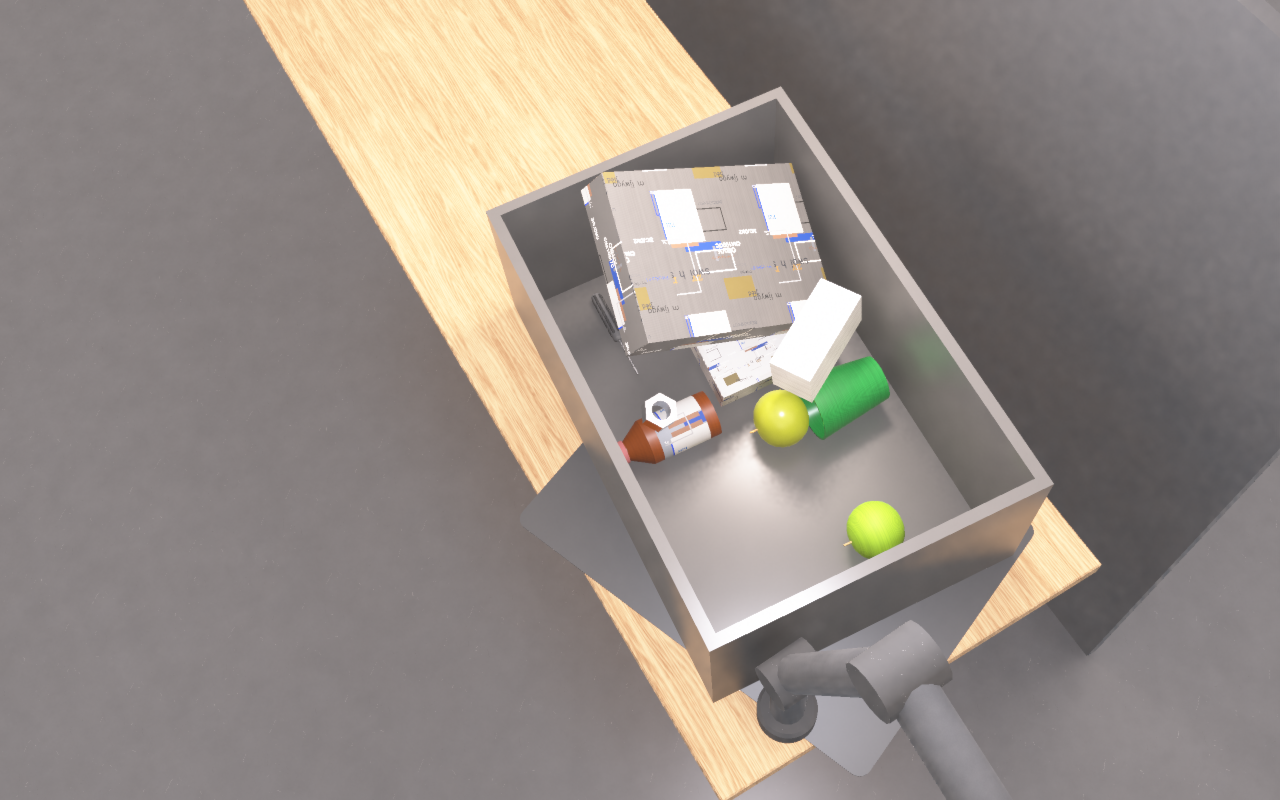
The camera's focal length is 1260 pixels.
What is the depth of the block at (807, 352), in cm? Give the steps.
Physical size ≈ 13.8 cm
Edge pixels: (786, 389), (846, 289)
Apparent size = √((846 - 786)² + (389 - 289)²) = 117 px
Depth = focal length · physical size / apparent size = 1260 · 13.8 / 117 = 148.6 cm
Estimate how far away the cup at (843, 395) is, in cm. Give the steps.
Physical size ≈ 6.3 cm
Edge pixels: (830, 374), (857, 417)
Apparent size = √((857 - 830)² + (417 - 374)²) = 51 px
Depth = focal length · physical size / apparent size = 1260 · 6.3 / 51 = 155.6 cm
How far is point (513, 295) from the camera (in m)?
1.657
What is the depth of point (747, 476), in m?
1.573
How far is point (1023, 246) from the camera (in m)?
1.725
